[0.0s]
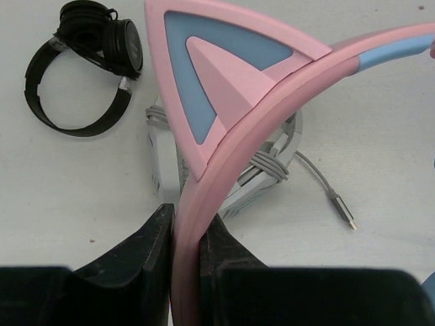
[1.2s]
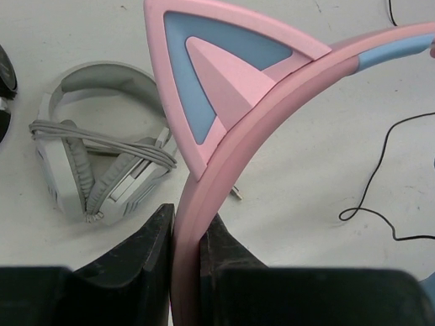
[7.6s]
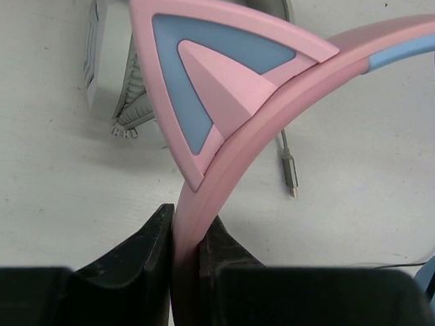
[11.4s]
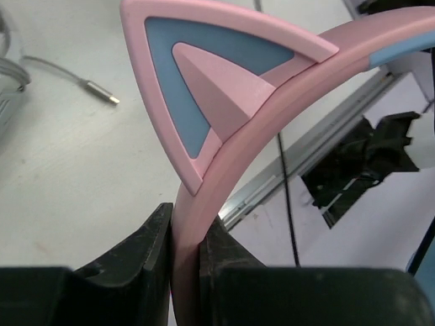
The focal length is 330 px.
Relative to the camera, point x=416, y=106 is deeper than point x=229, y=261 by 655 millimeters.
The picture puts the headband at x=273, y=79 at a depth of 86 millimeters.
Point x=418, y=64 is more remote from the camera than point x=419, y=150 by 259 millimeters.
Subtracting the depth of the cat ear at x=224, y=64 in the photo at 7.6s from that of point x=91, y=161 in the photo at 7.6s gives 250 millimeters.
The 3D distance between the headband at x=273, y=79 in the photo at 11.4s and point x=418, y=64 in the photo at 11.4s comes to 778 millimeters.
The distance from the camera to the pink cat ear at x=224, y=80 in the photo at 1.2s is 96 millimeters.
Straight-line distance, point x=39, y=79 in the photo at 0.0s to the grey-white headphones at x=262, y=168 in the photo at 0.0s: 347 millimeters.
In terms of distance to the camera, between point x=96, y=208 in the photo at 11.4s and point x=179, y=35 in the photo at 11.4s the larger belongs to point x=96, y=208 in the photo at 11.4s.
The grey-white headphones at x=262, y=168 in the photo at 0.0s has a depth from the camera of 339 millimeters.
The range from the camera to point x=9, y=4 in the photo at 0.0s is 482 millimeters.
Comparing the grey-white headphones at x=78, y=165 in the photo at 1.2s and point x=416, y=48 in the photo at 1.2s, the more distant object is the grey-white headphones at x=78, y=165 in the photo at 1.2s.
